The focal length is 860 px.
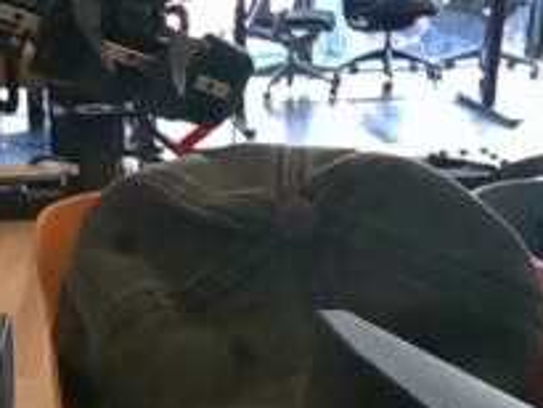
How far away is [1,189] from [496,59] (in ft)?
12.12

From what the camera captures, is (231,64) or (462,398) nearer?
(462,398)

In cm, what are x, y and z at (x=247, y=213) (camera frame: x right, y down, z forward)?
(-1.0, 0.4, 33.1)

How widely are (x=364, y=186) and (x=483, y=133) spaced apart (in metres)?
3.50

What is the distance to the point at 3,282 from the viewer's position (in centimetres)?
61.6

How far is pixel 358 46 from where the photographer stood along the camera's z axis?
4.39 m

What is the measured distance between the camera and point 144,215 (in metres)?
0.34

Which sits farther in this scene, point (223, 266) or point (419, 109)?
point (419, 109)

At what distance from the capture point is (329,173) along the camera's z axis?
1.086 feet

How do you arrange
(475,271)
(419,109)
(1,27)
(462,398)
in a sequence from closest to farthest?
(462,398) < (475,271) < (1,27) < (419,109)

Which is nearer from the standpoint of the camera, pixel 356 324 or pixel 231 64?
pixel 356 324

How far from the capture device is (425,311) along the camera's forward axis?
0.30m

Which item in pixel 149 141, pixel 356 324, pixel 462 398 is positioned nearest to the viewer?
pixel 462 398

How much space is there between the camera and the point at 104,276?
324 mm

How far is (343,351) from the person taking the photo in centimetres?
10.1

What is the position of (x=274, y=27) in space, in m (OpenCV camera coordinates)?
(-0.004, -0.863, 4.320)

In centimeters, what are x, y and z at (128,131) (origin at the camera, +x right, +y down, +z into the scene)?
(-12.6, -6.4, 74.8)

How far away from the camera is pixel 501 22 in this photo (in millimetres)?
4185

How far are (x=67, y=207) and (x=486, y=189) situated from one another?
7.88 inches

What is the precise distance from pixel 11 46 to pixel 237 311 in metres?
0.31

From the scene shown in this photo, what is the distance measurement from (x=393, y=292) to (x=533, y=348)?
0.152 feet

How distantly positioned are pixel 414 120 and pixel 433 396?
3890 mm

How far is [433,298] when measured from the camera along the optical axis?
297 mm
